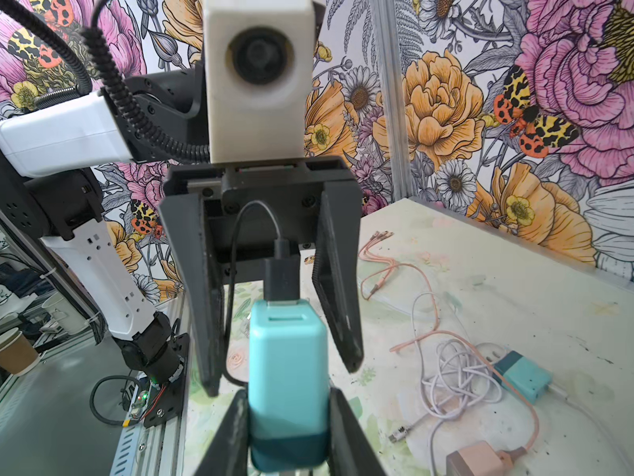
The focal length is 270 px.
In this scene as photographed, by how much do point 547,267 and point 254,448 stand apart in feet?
1.988

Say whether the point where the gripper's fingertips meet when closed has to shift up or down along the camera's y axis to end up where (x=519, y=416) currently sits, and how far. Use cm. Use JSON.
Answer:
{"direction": "down", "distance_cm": 14.5}

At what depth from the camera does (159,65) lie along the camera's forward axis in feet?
1.943

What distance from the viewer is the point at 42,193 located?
281 millimetres

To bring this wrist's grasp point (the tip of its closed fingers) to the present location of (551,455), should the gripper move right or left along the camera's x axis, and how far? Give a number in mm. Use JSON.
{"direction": "right", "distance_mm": 259}

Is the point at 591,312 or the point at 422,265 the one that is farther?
the point at 422,265

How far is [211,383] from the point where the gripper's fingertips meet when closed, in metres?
0.029

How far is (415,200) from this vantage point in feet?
2.887

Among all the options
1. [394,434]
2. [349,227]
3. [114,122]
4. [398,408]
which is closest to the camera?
[349,227]

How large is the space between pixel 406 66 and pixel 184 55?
21.74 inches

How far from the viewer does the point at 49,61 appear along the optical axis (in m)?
0.514

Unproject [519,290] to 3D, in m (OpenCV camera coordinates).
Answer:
(0.339, 0.085, 0.485)

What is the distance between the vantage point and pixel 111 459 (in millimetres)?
395

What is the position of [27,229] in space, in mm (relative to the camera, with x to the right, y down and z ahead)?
(-350, -10, 287)

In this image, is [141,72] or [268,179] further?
[141,72]

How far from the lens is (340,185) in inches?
5.40

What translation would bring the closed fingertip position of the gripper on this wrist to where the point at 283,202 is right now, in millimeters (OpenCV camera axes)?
(-7, -72, 49)

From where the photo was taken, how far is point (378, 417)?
36.5 cm

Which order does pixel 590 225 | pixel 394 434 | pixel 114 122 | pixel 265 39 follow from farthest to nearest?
pixel 590 225
pixel 394 434
pixel 114 122
pixel 265 39

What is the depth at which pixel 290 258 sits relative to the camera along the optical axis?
0.324 ft

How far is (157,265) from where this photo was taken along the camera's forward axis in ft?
2.401

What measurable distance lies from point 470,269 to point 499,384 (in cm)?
23.0

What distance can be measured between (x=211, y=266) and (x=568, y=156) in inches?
23.82

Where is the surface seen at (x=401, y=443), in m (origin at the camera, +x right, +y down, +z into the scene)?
(0.104, 0.242, 0.334)

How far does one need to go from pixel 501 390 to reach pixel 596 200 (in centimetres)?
33.4

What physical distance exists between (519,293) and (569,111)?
0.276 meters

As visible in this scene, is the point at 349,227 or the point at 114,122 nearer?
the point at 349,227
